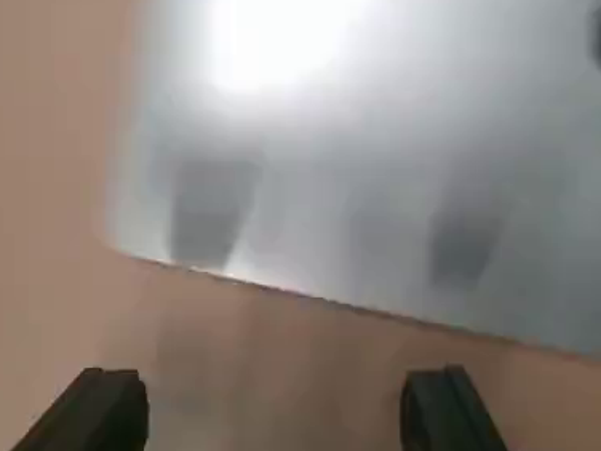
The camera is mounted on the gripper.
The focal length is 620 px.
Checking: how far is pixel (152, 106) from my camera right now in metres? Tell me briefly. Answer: Close to 0.212 m.
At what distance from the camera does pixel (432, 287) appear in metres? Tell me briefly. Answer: About 0.221 m.
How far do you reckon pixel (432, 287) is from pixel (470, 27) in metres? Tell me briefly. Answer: Estimated: 0.091 m.
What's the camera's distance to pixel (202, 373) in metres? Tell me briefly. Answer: It's about 0.230 m away.
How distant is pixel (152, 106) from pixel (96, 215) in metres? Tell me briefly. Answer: roughly 0.044 m
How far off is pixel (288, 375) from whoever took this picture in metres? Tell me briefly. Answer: Roughly 0.229 m.
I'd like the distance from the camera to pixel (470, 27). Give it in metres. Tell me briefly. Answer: Roughly 0.204 m.
